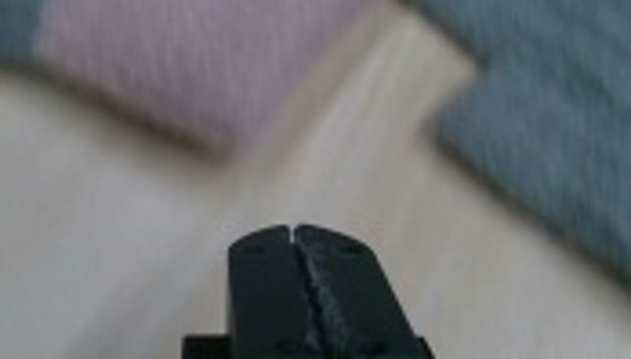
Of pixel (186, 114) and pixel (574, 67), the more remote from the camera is pixel (574, 67).
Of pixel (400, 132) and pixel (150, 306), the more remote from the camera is pixel (400, 132).
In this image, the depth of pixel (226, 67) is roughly six inches.
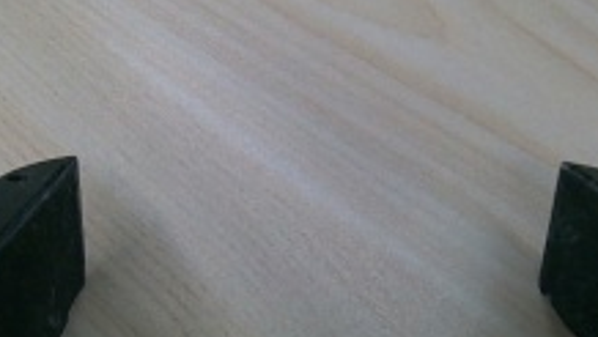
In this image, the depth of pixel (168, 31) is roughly five inches.
